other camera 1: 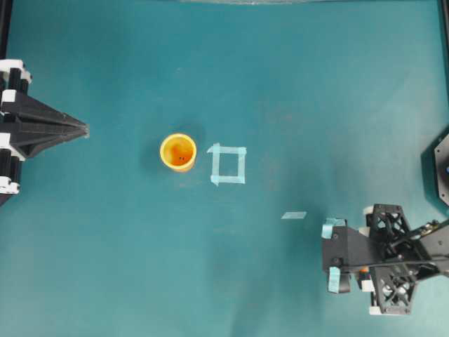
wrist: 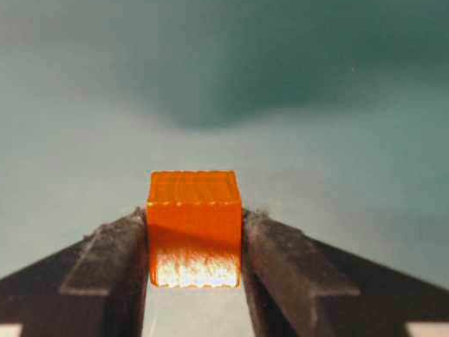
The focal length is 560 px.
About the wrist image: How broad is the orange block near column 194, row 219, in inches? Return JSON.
{"value_in": 0.9}
